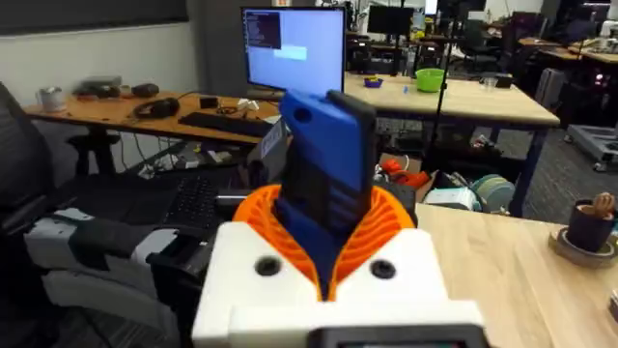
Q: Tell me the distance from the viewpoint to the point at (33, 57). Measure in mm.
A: About 1833 millimeters
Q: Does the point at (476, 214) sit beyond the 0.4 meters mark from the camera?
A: Yes
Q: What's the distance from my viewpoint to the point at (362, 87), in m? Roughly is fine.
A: About 2.37 meters
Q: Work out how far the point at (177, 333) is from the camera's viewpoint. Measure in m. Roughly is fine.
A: About 0.39 meters
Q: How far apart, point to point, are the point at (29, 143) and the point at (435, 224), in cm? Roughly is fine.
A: About 170 centimeters
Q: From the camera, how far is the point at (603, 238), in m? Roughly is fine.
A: About 0.67 meters
